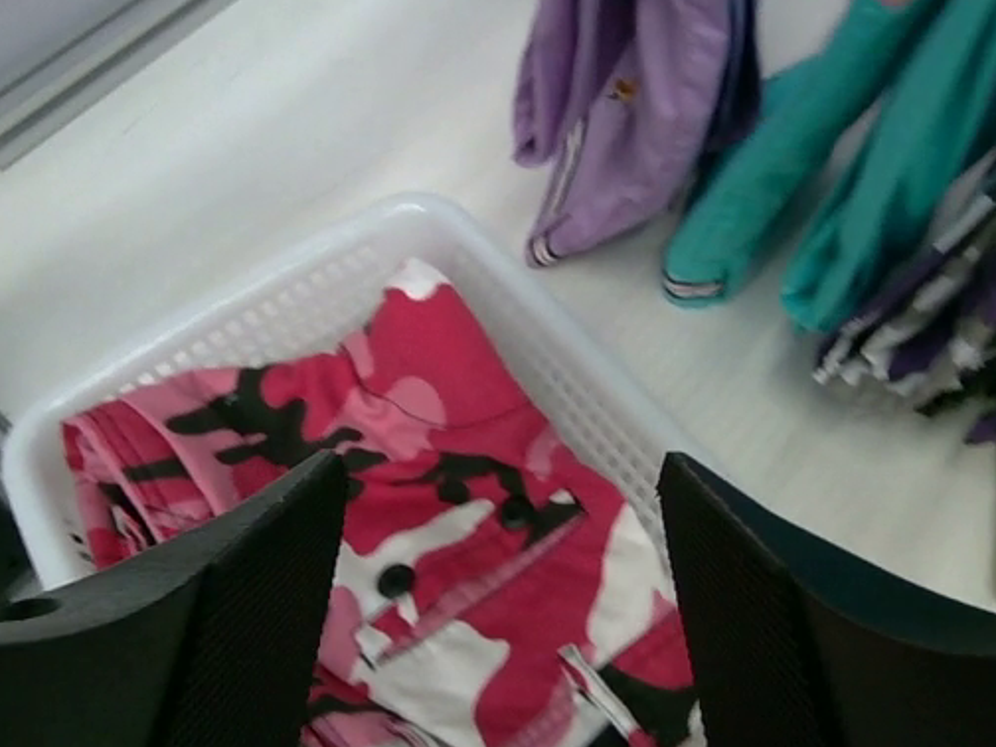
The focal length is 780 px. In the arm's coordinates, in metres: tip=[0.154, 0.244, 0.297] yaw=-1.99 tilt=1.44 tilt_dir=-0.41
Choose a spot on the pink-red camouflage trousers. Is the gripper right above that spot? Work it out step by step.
Pink-red camouflage trousers: pixel (463, 489)
Going straight down, the gripper lands at: (544, 678)
Gap right in the picture: about -0.041 m
Gap up in the picture: about 0.098 m
Picture right, in the arm's axes = (cos(yaw), sin(yaw)) = (cos(-1.99), sin(-1.99)) = (-0.407, -0.913)
Picture up, in the arm's axes = (-sin(yaw), cos(yaw)) = (0.913, -0.407)
Move = gap right * picture right + gap up * picture up = -0.041 * (-0.407, -0.913) + 0.098 * (0.913, -0.407) = (0.106, -0.002) m
New position = tip + move = (0.154, 0.244) + (0.106, -0.002) = (0.260, 0.242) m
Distance to move = sqrt(0.106^2 + (-0.002)^2) = 0.106 m
Lined up (within 0.02 m)? 0.106 >= 0.02, so no
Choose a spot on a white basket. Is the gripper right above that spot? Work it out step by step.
White basket: pixel (246, 327)
Going straight down, the gripper lands at: (544, 678)
Gap right in the picture: about -0.154 m
Gap up in the picture: about 0.173 m
Picture right, in the arm's axes = (cos(yaw), sin(yaw)) = (cos(-1.99), sin(-1.99)) = (-0.407, -0.913)
Picture up, in the arm's axes = (-sin(yaw), cos(yaw)) = (0.913, -0.407)
Move = gap right * picture right + gap up * picture up = -0.154 * (-0.407, -0.913) + 0.173 * (0.913, -0.407) = (0.221, 0.070) m
New position = tip + move = (0.154, 0.244) + (0.221, 0.070) = (0.375, 0.314) m
Distance to move = sqrt(0.221^2 + 0.070^2) = 0.232 m
Lined up (within 0.02 m)? 0.232 >= 0.02, so no
